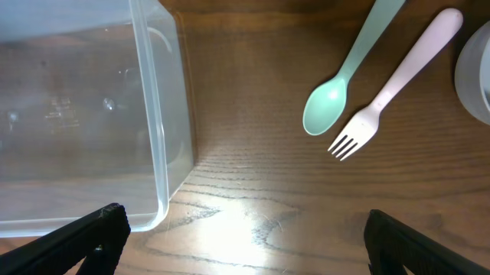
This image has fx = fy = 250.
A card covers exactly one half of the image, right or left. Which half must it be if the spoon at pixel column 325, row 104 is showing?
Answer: Left.
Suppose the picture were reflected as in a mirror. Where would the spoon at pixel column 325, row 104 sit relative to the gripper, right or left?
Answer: Left.
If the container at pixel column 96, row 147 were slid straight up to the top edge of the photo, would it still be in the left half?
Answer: Yes.
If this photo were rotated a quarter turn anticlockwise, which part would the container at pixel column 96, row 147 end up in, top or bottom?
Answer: Bottom.
